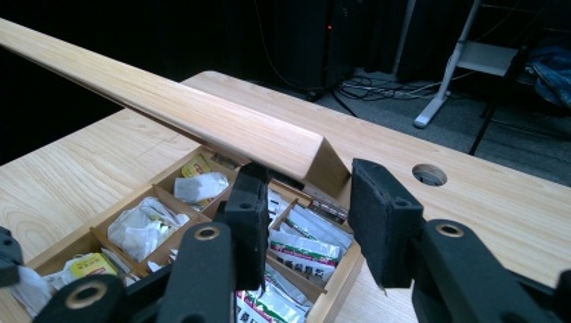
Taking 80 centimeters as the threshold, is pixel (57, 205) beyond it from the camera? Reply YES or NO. NO.
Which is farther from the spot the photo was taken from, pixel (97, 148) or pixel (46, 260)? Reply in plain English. Pixel (97, 148) is further.
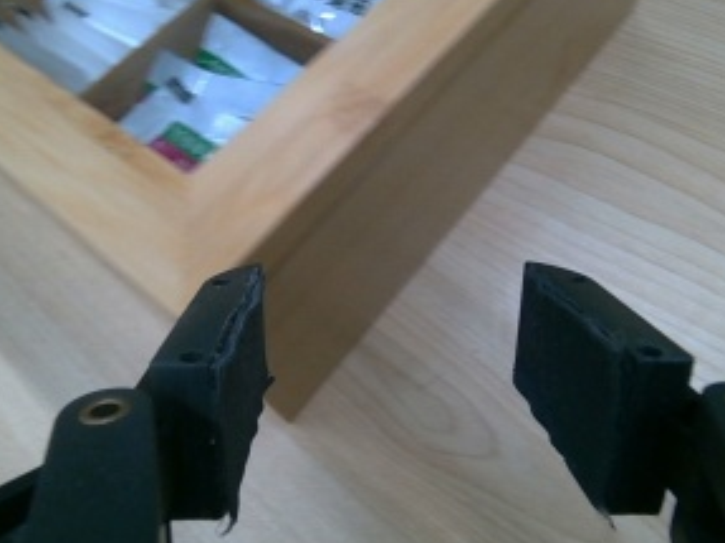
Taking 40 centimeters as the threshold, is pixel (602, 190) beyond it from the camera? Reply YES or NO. NO.
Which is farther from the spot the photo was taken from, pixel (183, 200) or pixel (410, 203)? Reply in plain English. Pixel (410, 203) is further.
